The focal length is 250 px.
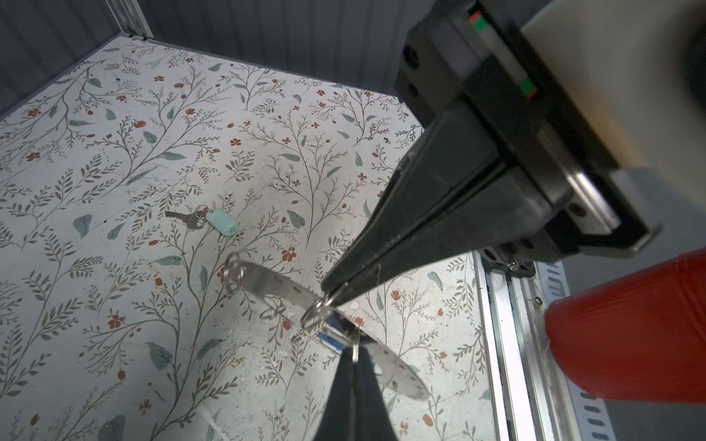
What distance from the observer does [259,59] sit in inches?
22.80

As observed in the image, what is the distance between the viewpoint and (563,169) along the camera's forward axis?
0.078 m

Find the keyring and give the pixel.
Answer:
(275, 284)

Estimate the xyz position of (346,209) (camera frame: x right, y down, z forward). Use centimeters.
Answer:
(-1.0, -1.5, 36.1)

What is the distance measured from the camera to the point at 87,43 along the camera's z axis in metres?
0.482

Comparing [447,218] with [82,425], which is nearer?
[447,218]

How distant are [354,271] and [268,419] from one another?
0.223 m

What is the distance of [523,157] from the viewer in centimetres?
7.5

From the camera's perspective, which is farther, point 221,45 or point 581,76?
point 221,45

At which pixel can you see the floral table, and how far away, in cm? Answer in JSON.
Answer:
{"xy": [114, 305], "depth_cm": 26.1}

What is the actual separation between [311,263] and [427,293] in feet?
0.492

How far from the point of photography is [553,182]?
0.248 feet

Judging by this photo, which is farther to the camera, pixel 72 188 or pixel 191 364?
pixel 72 188

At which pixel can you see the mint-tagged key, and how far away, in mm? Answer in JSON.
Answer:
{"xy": [225, 223], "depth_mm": 323}

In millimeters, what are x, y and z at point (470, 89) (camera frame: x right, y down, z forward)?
(36, -37, 76)

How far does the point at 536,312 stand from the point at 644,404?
0.132 metres

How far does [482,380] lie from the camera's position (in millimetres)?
271

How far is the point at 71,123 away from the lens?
1.228ft

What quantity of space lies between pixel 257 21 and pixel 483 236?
0.638 meters

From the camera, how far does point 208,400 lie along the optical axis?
0.232 meters
